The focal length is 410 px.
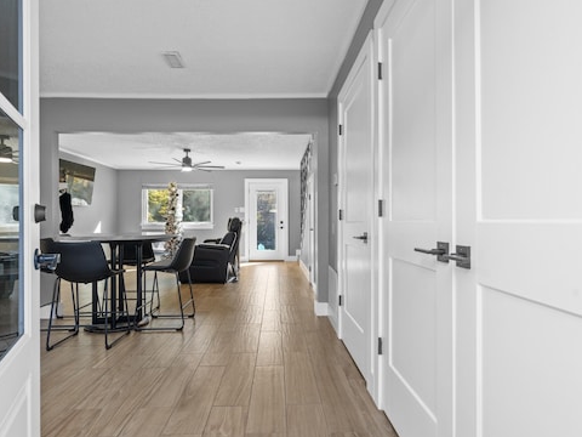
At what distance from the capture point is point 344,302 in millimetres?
3263

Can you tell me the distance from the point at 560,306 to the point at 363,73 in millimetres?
2028

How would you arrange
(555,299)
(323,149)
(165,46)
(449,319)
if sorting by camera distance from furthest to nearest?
(323,149), (165,46), (449,319), (555,299)

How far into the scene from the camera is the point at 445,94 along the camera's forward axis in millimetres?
1354

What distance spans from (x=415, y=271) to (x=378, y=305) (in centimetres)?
57

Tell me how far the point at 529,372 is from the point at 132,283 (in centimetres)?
633

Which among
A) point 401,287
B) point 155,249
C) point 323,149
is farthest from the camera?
point 155,249

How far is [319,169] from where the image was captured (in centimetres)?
431

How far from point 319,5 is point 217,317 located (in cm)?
301

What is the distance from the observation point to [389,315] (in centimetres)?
205

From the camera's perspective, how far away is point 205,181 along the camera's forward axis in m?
10.1

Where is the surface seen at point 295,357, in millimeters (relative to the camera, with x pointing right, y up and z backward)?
(30, -994, -2934)

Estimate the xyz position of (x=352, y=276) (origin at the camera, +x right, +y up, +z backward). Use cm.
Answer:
(44, -42, -298)

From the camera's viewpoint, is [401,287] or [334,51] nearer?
[401,287]

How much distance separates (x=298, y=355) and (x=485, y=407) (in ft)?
6.48

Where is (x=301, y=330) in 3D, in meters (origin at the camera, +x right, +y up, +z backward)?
(0.09, -1.00, -3.65)

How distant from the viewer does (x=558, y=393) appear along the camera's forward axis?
0.86 m

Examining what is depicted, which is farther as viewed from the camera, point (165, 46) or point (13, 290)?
point (165, 46)

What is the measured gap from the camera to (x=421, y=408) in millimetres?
1601

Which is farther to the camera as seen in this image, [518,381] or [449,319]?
[449,319]

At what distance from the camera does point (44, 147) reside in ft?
14.1

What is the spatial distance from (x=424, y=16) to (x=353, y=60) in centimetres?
147

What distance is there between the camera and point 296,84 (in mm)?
4038
